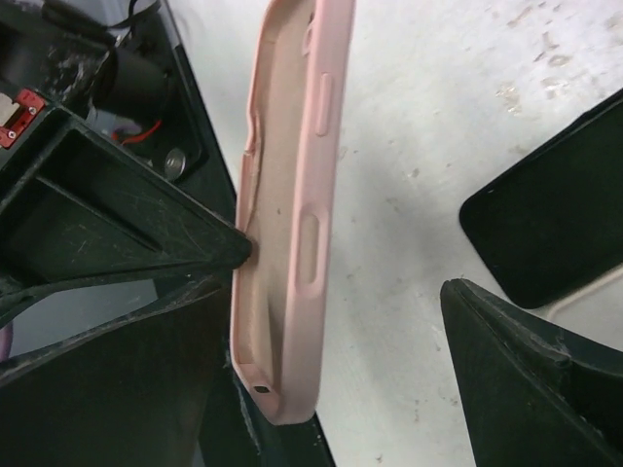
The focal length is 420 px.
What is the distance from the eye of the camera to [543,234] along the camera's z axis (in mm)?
232

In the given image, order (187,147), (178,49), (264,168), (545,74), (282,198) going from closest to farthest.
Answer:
(282,198) < (264,168) < (545,74) < (187,147) < (178,49)

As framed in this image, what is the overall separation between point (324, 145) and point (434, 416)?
221mm

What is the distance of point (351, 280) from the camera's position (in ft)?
1.02

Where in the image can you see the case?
(292, 224)

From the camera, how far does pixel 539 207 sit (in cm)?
23.4

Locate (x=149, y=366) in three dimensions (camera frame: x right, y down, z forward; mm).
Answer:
(-33, 27, 89)

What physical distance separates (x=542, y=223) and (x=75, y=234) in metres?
0.23

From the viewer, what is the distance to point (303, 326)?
0.12 metres

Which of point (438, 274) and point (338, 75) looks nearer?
point (338, 75)

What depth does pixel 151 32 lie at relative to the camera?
0.46 metres

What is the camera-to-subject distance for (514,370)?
0.272 ft

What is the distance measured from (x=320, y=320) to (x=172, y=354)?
0.132ft

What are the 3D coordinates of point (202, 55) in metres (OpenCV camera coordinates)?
(-0.107, -0.176, 0.425)

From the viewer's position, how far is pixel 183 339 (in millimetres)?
107

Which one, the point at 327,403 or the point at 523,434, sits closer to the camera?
the point at 523,434

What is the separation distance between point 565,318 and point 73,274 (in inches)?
9.46

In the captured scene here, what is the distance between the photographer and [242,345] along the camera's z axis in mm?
170
